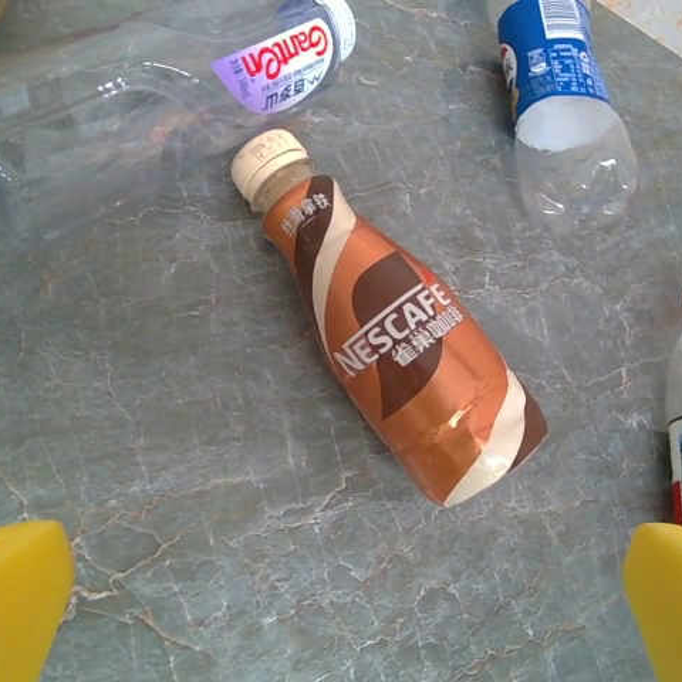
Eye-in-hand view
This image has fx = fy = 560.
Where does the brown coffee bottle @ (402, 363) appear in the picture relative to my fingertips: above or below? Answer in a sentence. In the picture, the brown coffee bottle @ (402, 363) is above the fingertips.
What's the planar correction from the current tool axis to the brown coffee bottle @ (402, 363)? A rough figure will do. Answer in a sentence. Move 20 mm right and 22 mm down.
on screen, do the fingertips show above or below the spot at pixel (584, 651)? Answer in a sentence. In the image, the fingertips are above the spot at pixel (584, 651).
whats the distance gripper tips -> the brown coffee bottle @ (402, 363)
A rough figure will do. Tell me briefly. About 113 mm straight-line.
